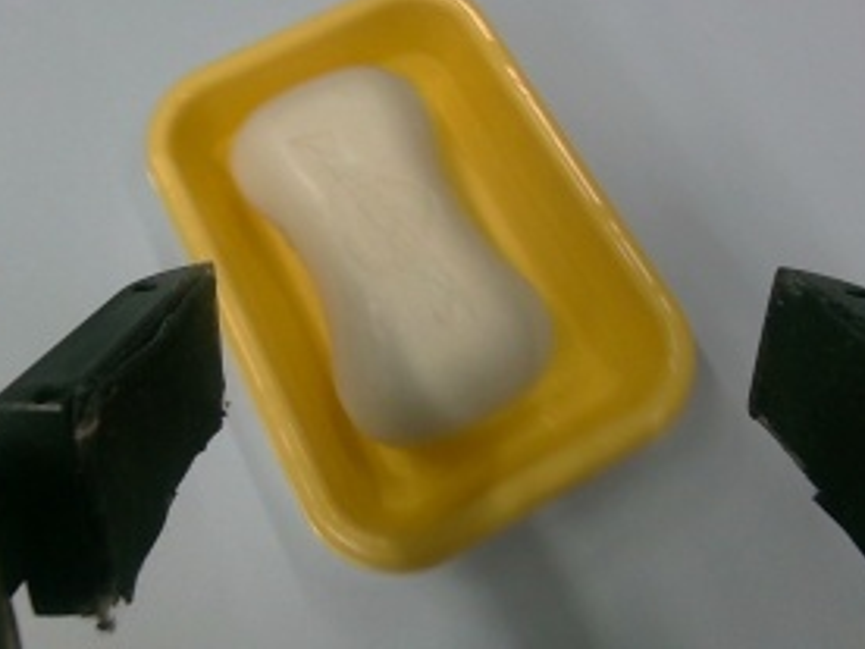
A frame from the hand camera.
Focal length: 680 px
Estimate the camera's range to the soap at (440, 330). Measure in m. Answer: 0.146 meters
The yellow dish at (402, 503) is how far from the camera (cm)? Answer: 15.1 centimeters
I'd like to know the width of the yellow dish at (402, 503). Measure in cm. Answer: 9.0 centimeters
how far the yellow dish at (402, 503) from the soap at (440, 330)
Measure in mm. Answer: 40 millimeters
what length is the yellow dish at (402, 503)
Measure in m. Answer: 0.128 meters
